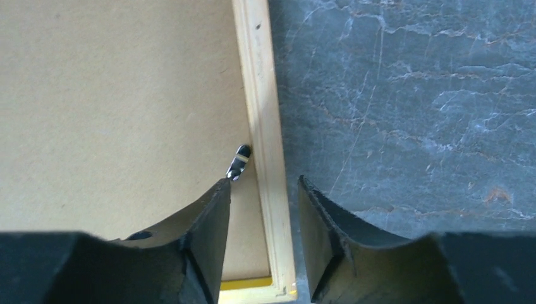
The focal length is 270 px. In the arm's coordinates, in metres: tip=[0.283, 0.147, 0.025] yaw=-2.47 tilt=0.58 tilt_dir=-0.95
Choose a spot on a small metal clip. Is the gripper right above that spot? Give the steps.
Small metal clip: at (237, 167)
Going straight down, the gripper lands at: (263, 179)
Gap right in the picture ≈ -0.014 m
Gap up in the picture ≈ 0.006 m
Picture right, in the arm's axes = (cos(yaw), sin(yaw)) = (cos(-2.47), sin(-2.47)) = (-0.783, -0.622)
Picture up, in the arm's axes = (-sin(yaw), cos(yaw)) = (0.622, -0.783)
Move = gap right × picture right + gap up × picture up = -0.014 × (-0.783, -0.622) + 0.006 × (0.622, -0.783) = (0.015, 0.004) m
Goal = tip + move = (0.283, 0.147) + (0.015, 0.004) = (0.298, 0.151) m
Distance to move = √(0.015² + 0.004²) = 0.016 m
Lined up (within 0.02 m)? 0.016 < 0.02, so yes
